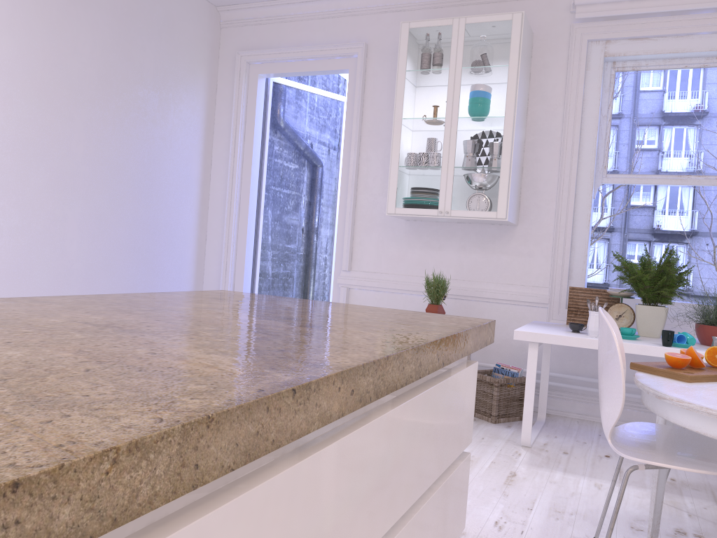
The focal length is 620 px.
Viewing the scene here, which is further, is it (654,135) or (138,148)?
(138,148)

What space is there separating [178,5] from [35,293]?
2456 mm

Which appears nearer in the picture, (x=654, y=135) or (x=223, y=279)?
(x=654, y=135)

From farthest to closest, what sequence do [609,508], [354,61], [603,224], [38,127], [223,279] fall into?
[603,224] > [223,279] > [354,61] > [38,127] > [609,508]

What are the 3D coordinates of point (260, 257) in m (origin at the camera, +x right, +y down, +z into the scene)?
(-0.85, -0.10, 5.38)

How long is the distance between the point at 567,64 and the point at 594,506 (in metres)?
2.86

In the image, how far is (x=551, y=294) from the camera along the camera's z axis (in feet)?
13.6

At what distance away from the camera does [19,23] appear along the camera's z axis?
3.58m

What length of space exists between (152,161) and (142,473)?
4.62 m

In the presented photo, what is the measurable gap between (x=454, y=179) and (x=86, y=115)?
96.0 inches

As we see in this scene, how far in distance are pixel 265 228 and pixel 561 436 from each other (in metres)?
3.01

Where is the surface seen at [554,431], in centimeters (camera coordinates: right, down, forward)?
(116, 96, 366)

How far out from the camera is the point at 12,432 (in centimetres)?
33

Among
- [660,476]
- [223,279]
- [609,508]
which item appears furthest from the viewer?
[223,279]

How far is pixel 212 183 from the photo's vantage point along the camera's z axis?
5.28m

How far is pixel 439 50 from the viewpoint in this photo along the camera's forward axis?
13.4 ft

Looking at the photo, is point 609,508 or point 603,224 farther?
point 603,224

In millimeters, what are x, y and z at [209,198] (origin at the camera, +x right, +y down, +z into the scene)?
(-1268, -600, 5290)

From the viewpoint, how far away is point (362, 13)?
15.5 feet

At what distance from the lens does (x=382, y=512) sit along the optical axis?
0.70 m

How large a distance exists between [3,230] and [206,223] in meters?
1.87

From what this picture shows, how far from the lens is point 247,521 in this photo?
1.45ft

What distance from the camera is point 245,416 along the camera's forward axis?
43 cm
